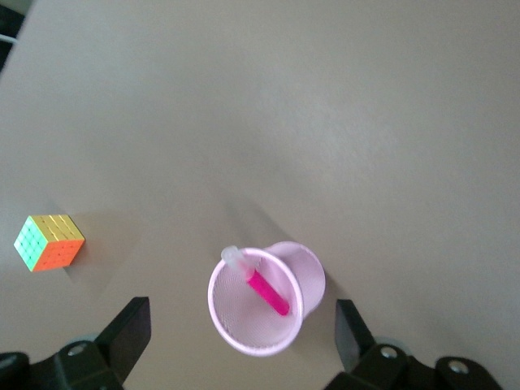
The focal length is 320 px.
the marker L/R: Right.
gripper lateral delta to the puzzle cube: 294 mm to the left.
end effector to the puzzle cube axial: 277 mm.
